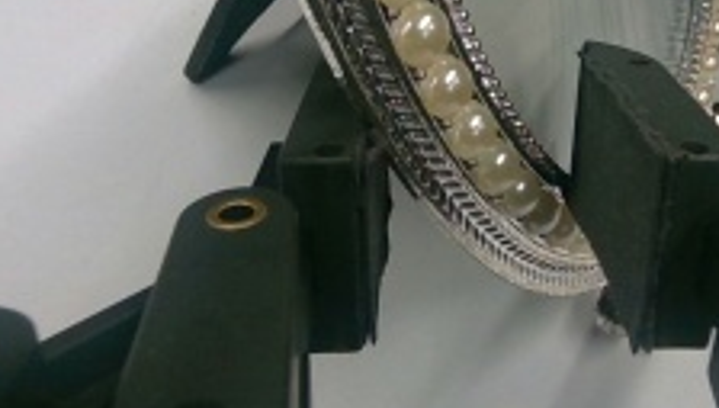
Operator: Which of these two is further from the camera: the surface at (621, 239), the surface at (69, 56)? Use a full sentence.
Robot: Of the surface at (621, 239) and the surface at (69, 56), the one with the larger depth is the surface at (69, 56).
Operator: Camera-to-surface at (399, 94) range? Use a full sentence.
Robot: The picture puts the surface at (399, 94) at a depth of 8.3 cm.
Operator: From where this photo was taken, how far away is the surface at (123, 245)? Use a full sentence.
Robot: From the lens, the surface at (123, 245) is about 16.5 cm away.
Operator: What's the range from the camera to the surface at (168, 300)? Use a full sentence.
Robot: The distance from the camera to the surface at (168, 300) is 6.6 cm.
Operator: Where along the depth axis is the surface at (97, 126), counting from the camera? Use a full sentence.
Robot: Looking through the camera, the surface at (97, 126) is about 18.3 cm away.
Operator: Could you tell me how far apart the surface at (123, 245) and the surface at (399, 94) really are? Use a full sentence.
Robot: The distance separating the surface at (123, 245) and the surface at (399, 94) is roughly 10.2 cm.
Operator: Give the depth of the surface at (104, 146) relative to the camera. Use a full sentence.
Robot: The surface at (104, 146) lies at roughly 18.0 cm from the camera.
